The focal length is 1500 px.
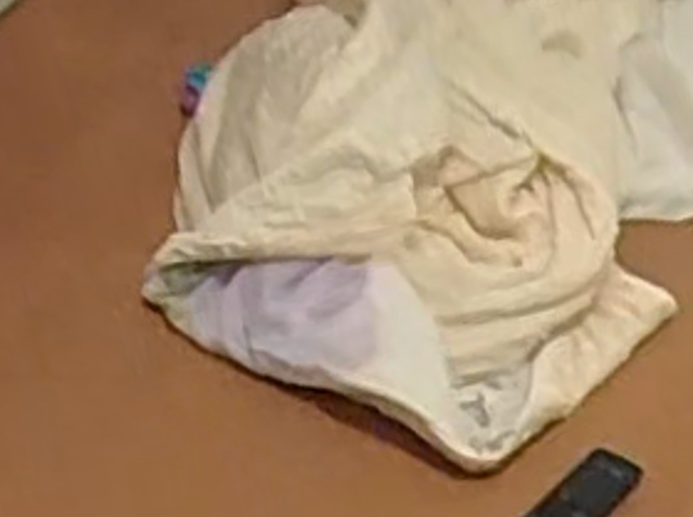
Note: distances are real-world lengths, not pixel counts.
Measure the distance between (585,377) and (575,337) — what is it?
1.17 inches

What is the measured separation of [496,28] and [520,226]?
0.235 m

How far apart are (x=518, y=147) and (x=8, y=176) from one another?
420 millimetres

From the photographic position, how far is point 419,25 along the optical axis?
1262 mm

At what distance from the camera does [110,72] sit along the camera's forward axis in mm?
1326

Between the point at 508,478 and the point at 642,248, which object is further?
the point at 642,248

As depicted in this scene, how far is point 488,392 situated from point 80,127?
0.453 meters

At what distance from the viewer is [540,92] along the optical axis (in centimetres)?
127.4

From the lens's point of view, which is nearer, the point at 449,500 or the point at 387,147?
the point at 449,500

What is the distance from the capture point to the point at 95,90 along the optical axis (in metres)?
1.305

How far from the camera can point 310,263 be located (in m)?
1.090

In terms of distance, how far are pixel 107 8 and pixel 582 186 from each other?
0.467 m

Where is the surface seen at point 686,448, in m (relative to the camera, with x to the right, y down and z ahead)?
(0.231, 0.131, 1.043)

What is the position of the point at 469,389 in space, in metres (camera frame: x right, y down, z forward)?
(0.085, 0.092, 1.056)

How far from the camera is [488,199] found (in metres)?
1.186

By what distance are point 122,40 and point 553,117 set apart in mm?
392

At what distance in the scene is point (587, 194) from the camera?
1176 mm

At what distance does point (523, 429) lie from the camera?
3.397ft

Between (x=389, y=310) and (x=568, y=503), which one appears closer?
(x=568, y=503)

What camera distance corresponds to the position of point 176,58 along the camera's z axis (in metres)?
1.435

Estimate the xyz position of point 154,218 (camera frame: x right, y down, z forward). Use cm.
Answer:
(-16.5, -3.4, 128.6)
